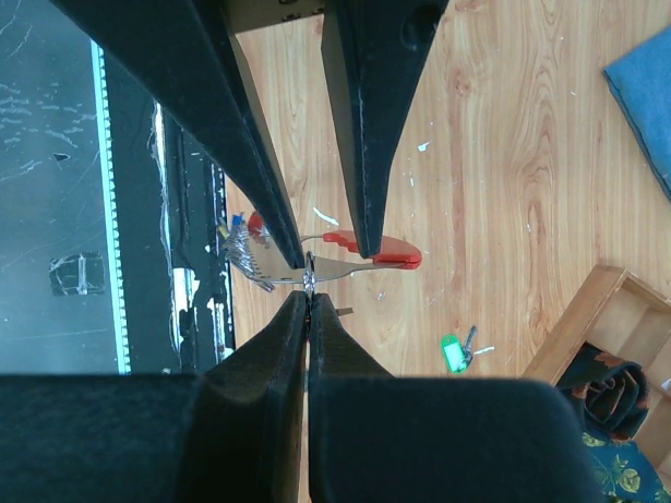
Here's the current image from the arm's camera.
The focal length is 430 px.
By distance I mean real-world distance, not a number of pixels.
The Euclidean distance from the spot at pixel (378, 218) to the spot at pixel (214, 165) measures 376 mm.
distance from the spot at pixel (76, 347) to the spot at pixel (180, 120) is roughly 476 mm
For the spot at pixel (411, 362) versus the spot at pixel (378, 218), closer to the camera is the spot at pixel (378, 218).
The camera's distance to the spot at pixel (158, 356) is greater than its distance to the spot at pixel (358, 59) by 389 mm.
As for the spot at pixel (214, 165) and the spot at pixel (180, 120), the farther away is the spot at pixel (214, 165).
